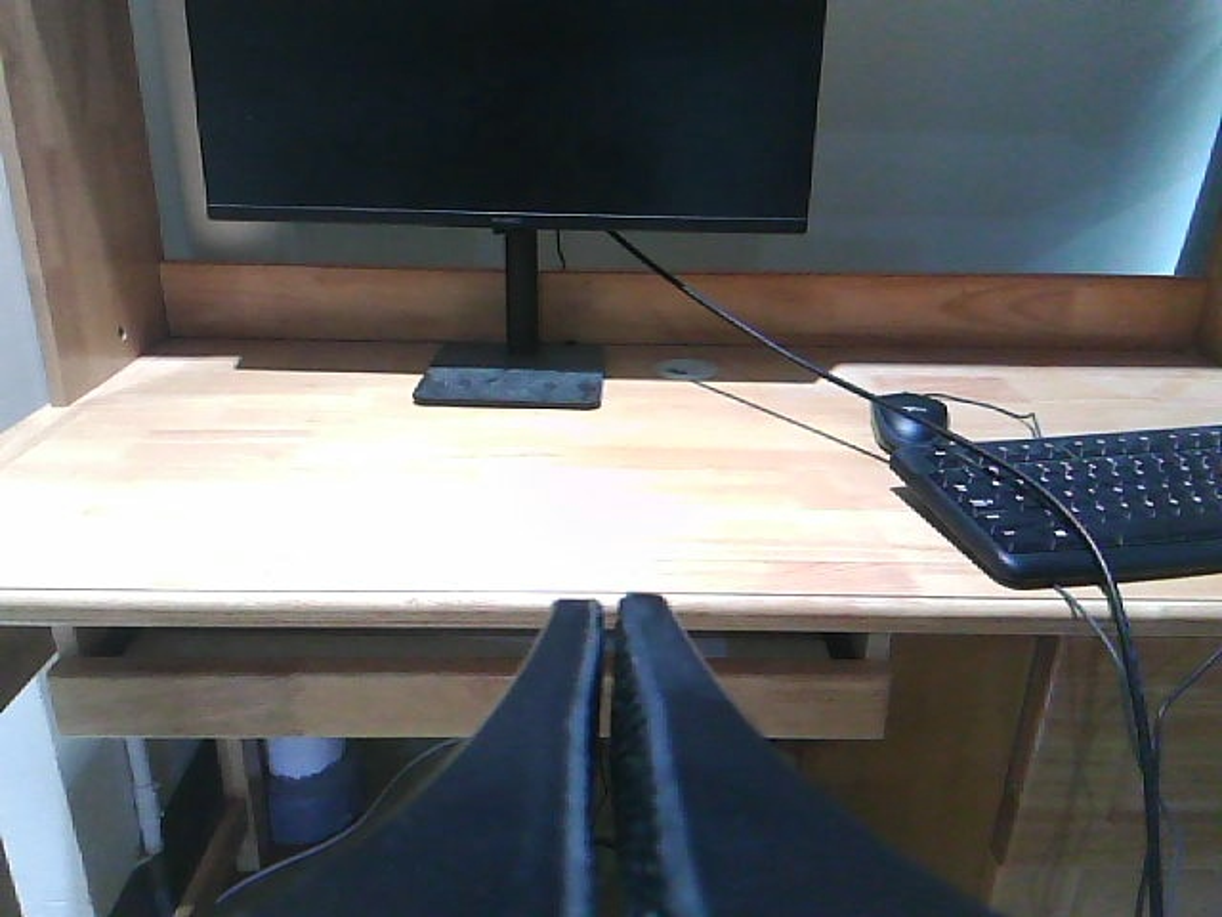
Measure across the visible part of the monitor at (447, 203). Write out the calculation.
Real size ≈ 52.3 cm
Endpoints: (207, 203), (808, 203)
Apparent size = 808 - 207 = 601 px
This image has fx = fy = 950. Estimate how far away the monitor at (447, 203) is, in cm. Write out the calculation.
Distance from the camera = focal length * real size / apparent size = 950 * 52.3 / 601 = 82.7 cm
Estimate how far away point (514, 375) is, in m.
0.91
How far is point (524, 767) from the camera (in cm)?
8.2
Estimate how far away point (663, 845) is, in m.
0.07
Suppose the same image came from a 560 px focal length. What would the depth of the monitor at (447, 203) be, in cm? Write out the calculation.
Distance from the camera = focal length * real size / apparent size = 560 * 52.3 / 601 = 48.7 cm
